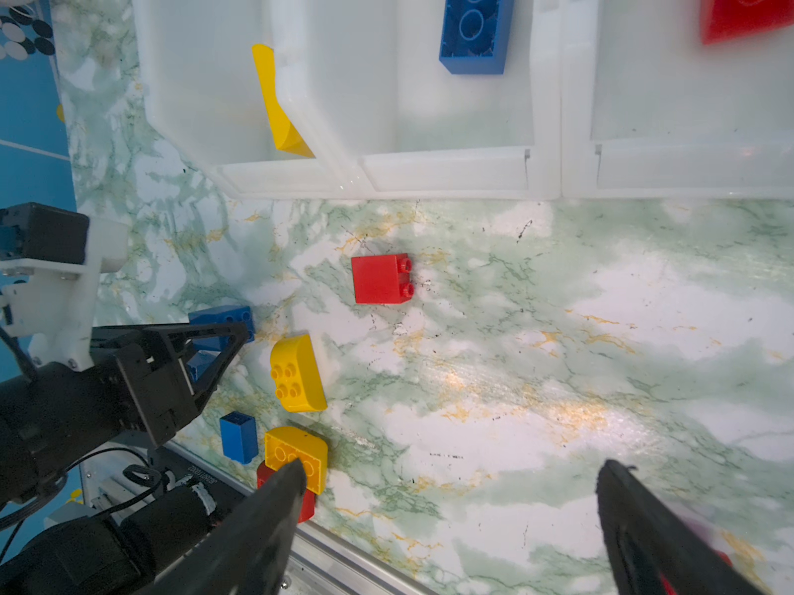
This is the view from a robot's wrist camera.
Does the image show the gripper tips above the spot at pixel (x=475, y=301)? no
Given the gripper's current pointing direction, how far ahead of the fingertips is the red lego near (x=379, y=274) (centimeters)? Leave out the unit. 14.9
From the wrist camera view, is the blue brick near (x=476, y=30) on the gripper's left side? no
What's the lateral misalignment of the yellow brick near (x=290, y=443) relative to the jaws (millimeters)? 130 to the left
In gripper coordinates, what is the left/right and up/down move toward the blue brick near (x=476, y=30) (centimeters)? 1.9 to the right, 12.4 up
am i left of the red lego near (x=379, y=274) no
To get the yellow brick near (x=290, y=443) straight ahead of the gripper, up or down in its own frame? down
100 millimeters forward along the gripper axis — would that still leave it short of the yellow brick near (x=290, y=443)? yes
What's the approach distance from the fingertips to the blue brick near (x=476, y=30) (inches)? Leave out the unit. 6.2
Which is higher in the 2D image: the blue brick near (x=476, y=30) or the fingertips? the blue brick near (x=476, y=30)
